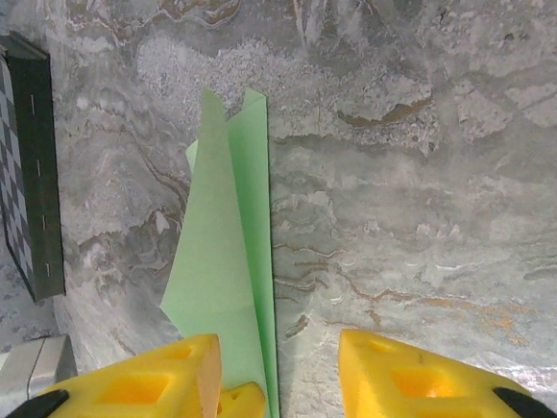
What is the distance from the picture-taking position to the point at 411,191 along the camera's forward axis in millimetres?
141

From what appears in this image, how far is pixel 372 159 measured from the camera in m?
0.151

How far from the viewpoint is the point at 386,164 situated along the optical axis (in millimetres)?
147

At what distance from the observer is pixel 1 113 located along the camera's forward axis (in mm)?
487

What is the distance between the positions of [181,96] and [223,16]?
0.062m

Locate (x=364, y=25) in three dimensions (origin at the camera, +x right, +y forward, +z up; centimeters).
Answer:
(3.3, 14.2, 7.0)

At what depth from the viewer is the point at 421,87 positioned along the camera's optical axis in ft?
0.431

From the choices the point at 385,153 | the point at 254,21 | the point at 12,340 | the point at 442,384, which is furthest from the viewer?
the point at 12,340

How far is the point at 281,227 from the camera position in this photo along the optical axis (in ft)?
0.645

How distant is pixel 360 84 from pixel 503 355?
111 mm

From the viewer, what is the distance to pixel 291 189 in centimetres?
18.7

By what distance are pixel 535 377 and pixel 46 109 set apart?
51.9 cm

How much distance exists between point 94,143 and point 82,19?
11.3cm

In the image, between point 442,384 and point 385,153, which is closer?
point 442,384

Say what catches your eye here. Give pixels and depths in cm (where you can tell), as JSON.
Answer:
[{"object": "checkerboard", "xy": [25, 170], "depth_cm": 46.2}, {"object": "plane", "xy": [222, 235]}]

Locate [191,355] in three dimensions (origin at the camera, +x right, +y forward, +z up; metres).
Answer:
(-0.018, 0.078, -0.031)

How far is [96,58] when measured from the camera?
33.1 centimetres

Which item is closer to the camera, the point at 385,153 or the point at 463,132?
the point at 463,132
